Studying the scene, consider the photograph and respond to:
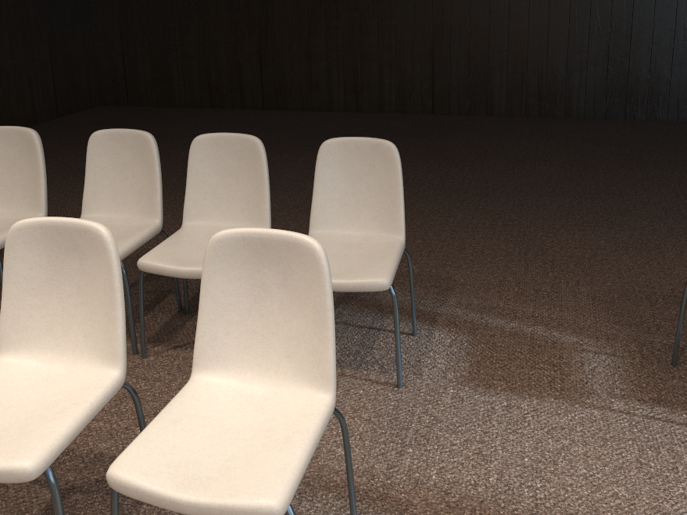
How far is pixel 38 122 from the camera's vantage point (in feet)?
26.2

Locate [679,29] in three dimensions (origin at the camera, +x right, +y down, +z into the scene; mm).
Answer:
(3530, -2370, 6850)

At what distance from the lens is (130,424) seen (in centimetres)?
266

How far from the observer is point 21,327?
2172 millimetres

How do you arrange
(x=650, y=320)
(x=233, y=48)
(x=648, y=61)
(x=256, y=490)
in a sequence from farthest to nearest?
(x=233, y=48) > (x=648, y=61) > (x=650, y=320) > (x=256, y=490)

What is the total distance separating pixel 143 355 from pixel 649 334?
2.23 meters

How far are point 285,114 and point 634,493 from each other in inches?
259

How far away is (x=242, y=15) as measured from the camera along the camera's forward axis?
805 cm

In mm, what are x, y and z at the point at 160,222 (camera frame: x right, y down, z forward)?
(-865, -169, 3272)

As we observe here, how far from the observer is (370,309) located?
343 cm

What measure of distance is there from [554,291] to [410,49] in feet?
16.0

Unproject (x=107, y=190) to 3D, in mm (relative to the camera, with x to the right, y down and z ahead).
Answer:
(-1153, -329, 3356)

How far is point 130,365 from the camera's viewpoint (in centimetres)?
304

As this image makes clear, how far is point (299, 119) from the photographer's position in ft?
25.8

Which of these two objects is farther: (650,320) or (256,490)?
(650,320)

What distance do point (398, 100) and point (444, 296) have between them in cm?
486

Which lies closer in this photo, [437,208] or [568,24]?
[437,208]

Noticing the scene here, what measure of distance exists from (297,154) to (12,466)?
15.8ft

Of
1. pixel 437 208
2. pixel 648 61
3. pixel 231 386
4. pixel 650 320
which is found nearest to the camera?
pixel 231 386

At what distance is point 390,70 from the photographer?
25.7ft

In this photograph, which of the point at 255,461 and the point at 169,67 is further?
the point at 169,67

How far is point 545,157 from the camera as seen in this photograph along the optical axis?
5.97 metres

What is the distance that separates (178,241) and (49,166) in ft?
12.1
